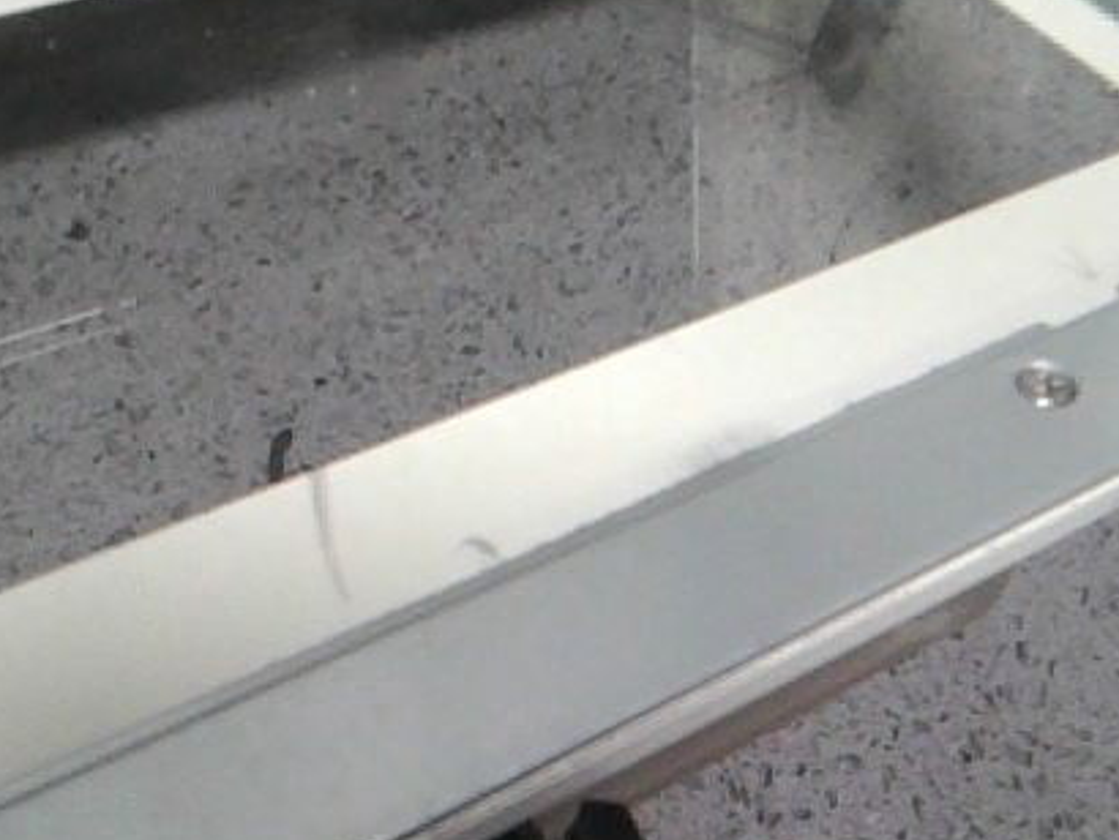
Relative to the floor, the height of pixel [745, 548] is 8.9 centimeters.
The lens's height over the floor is 18.3 centimeters.
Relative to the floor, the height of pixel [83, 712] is 8.5 centimeters.
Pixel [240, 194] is 0.0 centimeters above the floor.
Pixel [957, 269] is 8.5 centimeters above the floor.
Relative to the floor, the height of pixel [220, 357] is 0.0 centimeters.
